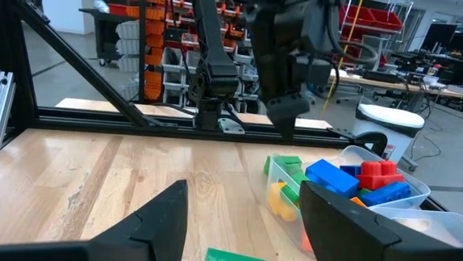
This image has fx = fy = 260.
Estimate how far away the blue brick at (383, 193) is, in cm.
34.0
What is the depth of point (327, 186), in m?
0.330
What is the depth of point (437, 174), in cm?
248.9
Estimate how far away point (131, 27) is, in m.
2.193
